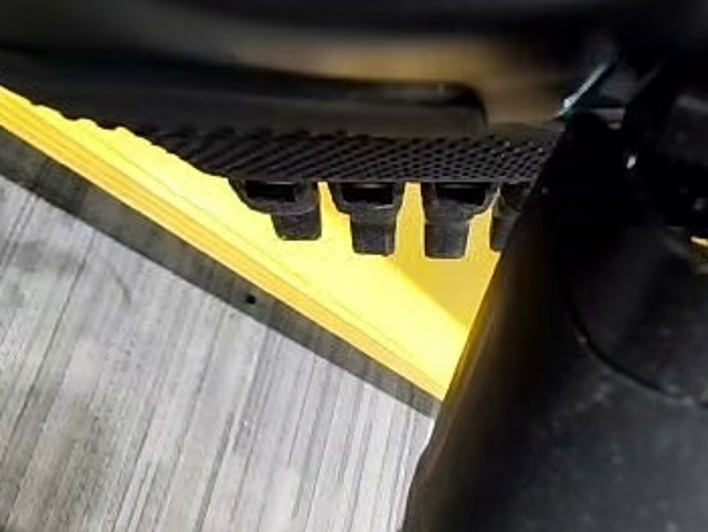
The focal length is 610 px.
In camera coordinates, the surface at (81, 229) has a depth of 63.3 centimetres.
The distance between the camera and the surface at (158, 518) comes out to 66.9 centimetres.
Of the surface at (160, 522) and the surface at (320, 110), the one with the larger depth is the surface at (160, 522).
Measured from the camera, the surface at (383, 174) is 8.9 centimetres away.
The depth at the surface at (658, 520) is 5.9 centimetres.
